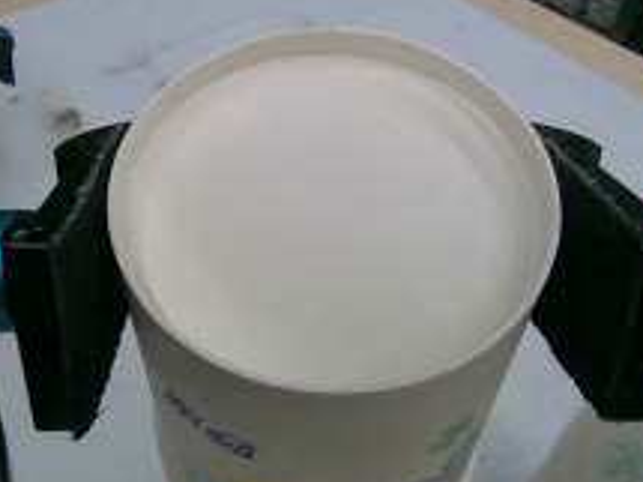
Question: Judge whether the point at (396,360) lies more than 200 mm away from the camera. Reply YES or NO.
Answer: NO

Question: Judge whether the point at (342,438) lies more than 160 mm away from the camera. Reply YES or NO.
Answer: NO

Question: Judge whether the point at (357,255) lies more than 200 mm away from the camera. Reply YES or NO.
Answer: NO

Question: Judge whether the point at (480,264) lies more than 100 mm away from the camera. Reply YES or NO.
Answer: NO

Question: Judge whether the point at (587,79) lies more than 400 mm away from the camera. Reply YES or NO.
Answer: YES

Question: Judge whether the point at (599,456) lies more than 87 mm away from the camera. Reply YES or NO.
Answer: YES

